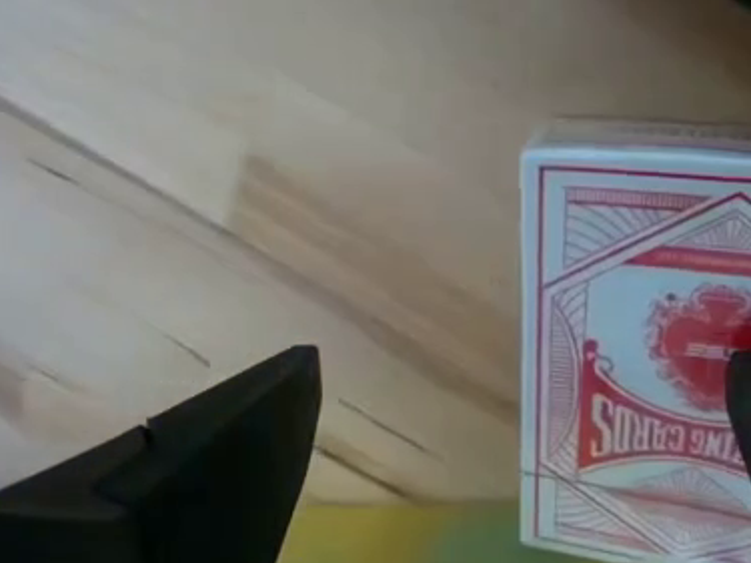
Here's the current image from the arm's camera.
What's the remaining forward stroke to the card box at (687, 341)?
Answer: 0.010 m
right shift needed to reach the card box at (687, 341)?
a: No b: Yes
Answer: b
